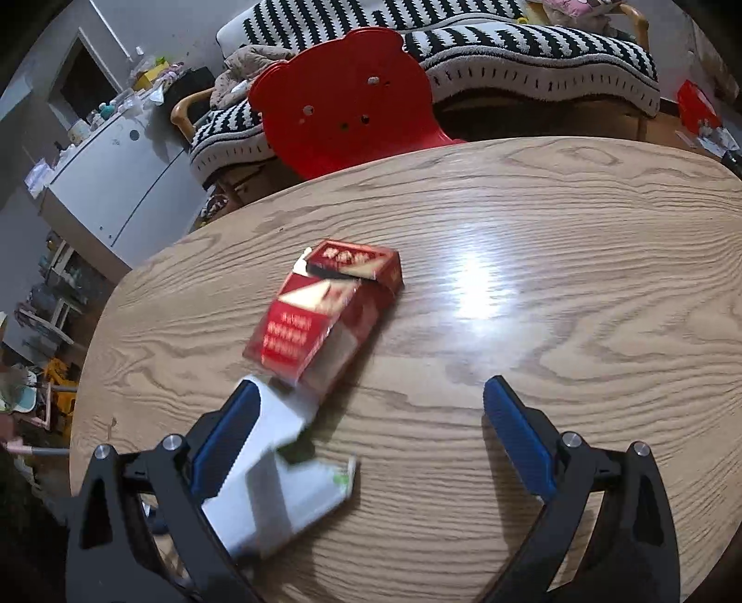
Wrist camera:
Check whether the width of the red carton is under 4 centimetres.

Nope.

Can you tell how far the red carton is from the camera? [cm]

14.4 centimetres.

